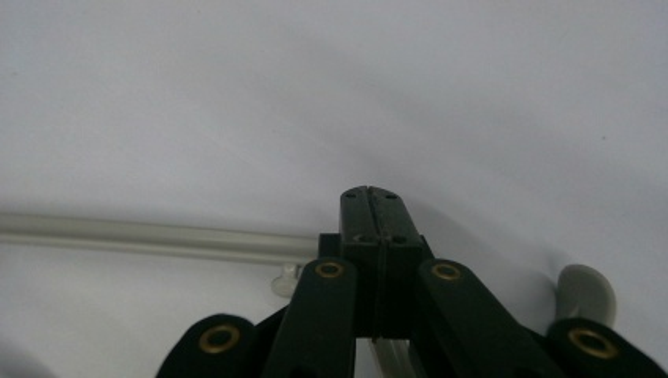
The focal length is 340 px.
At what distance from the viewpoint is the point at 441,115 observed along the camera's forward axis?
0.144 metres

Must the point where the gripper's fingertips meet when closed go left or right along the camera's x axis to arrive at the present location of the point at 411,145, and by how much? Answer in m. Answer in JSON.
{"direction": "right", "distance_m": 0.023}

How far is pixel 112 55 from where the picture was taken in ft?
0.511

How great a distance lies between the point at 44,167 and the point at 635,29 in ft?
0.872

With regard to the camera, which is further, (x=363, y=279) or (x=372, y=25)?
(x=372, y=25)

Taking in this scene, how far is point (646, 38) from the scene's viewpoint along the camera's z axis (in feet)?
0.509

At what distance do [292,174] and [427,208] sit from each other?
55mm

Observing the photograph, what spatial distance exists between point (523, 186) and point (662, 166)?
0.187 feet

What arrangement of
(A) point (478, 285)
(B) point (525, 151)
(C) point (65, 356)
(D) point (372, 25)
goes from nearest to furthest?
(A) point (478, 285)
(C) point (65, 356)
(B) point (525, 151)
(D) point (372, 25)

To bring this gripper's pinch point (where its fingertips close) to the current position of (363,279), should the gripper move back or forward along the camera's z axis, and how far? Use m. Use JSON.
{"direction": "back", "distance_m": 0.032}

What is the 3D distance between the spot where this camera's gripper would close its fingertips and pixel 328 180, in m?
0.028

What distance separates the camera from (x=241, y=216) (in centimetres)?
13.2

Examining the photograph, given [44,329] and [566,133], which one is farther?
[566,133]

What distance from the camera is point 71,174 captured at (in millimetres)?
138

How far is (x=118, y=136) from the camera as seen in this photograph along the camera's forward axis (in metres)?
0.143

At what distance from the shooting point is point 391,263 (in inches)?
3.11

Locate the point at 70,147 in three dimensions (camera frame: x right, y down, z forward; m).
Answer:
(-0.110, -0.017, 0.142)

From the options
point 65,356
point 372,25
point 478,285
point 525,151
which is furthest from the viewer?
point 372,25

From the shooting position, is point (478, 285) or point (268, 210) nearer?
point (478, 285)

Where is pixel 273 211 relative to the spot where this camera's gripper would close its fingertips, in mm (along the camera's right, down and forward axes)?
(-32, 2, 20)

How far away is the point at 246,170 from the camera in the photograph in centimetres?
13.8

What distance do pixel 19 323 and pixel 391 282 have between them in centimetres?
13.4

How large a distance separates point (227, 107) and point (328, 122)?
1.73 inches

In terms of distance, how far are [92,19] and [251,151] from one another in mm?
108

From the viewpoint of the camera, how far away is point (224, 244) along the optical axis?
0.371ft

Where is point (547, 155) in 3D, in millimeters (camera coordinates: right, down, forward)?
(87, -14, 139)

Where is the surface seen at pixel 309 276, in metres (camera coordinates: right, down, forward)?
(-0.005, 0.019, 0.073)
